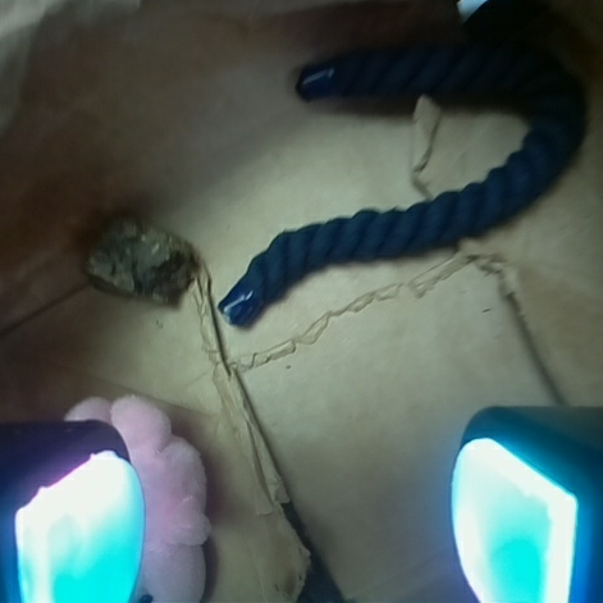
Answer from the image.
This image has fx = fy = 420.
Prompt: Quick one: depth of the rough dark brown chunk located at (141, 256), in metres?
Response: Maybe 0.150 metres.

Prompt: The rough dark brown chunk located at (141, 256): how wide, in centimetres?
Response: Maybe 2.6 centimetres.

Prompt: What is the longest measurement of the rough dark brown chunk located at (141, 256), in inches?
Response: My estimate is 1.5 inches.

